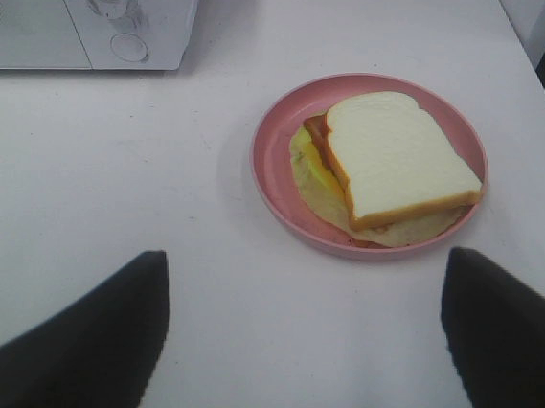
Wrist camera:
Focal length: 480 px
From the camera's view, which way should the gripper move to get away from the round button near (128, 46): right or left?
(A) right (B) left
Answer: (A)
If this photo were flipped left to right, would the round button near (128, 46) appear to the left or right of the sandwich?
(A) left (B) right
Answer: (B)
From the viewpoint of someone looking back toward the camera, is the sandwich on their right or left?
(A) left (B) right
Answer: (A)
